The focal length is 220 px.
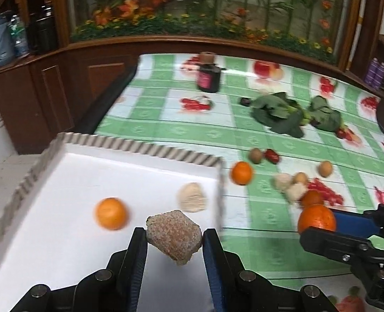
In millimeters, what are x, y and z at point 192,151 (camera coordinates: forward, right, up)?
(267, 0, 5)

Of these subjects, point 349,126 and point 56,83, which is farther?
point 56,83

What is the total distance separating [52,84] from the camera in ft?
3.673

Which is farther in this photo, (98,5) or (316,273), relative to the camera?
(98,5)

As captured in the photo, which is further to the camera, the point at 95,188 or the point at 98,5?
the point at 98,5

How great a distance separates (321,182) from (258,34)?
1.158 meters

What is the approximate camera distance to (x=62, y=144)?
0.270m

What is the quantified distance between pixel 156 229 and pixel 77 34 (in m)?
1.408

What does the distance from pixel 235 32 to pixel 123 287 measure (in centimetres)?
135.9

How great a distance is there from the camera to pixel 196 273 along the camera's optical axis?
0.612 ft

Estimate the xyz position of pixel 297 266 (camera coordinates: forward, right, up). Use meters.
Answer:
(0.200, 0.121, -0.119)

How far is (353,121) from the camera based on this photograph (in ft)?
1.688

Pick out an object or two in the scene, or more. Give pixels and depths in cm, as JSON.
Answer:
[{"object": "dark jar", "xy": [209, 76], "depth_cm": 47.1}, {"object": "white tray", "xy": [64, 236], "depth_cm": 19.2}, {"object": "red date", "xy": [271, 156], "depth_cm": 32.0}, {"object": "green checked tablecloth", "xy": [265, 253], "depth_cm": 21.3}]

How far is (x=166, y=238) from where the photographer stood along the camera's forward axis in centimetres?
10.9

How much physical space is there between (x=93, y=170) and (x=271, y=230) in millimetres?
237

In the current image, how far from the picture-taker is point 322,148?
377 mm

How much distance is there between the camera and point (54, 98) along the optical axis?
1.185m

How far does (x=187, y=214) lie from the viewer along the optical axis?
0.239 metres
